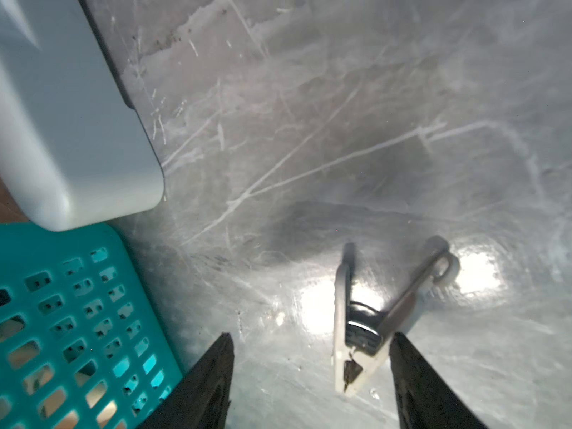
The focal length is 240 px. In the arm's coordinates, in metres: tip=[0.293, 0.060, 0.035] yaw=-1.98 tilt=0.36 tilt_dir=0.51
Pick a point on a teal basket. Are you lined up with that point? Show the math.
Teal basket: at (77, 362)
Going straight down, the gripper lands at: (328, 306)
Offset right in the image: about -0.097 m
Offset up in the image: about -0.013 m
Image right, in the arm's axes = (cos(yaw), sin(yaw)) = (cos(-1.98), sin(-1.98)) = (-0.398, -0.917)
Image up, in the arm's axes = (-sin(yaw), cos(yaw)) = (0.917, -0.398)
Move = offset right * image right + offset up * image up = -0.097 * (-0.398, -0.917) + (-0.013) * (0.917, -0.398) = (0.027, 0.094) m
Goal = tip + move = (0.293, 0.060) + (0.027, 0.094) = (0.320, 0.154) m
Distance to move = sqrt(0.027^2 + 0.094^2) = 0.098 m
Lined up (within 0.02 m)? 0.098 >= 0.02, so no
